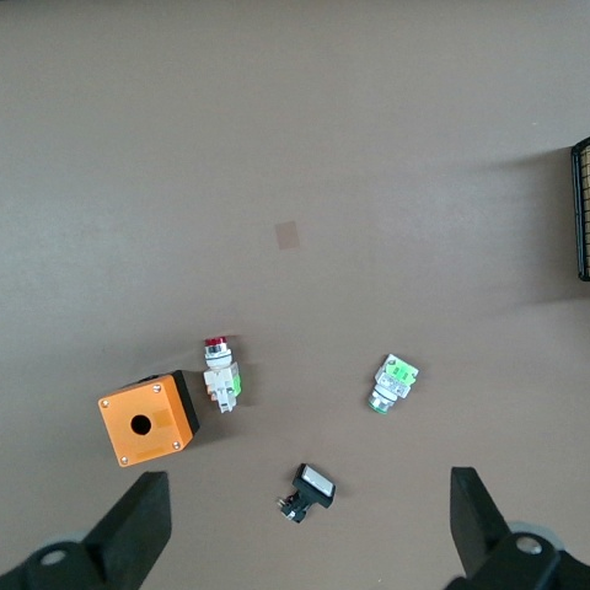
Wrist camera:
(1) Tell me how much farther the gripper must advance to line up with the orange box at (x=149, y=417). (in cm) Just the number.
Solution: 32.8
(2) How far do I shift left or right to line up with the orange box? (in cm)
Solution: 19.4 to the left
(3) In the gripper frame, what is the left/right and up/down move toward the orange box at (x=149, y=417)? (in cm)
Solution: 19.4 to the left, 9.0 down
